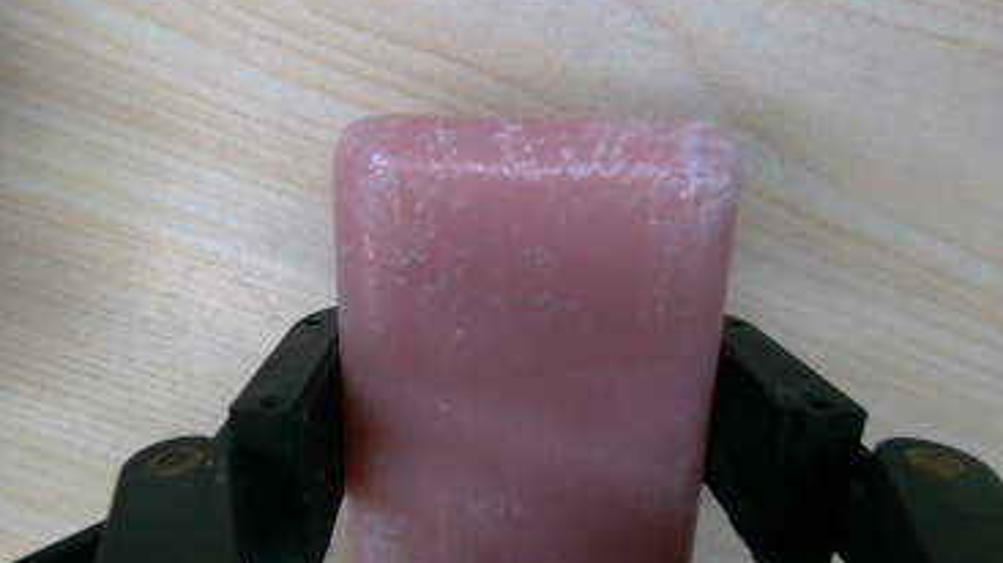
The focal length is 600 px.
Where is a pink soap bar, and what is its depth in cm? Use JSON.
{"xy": [534, 230], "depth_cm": 7.2}
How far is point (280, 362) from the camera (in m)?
0.08
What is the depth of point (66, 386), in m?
0.13
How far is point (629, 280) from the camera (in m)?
0.07
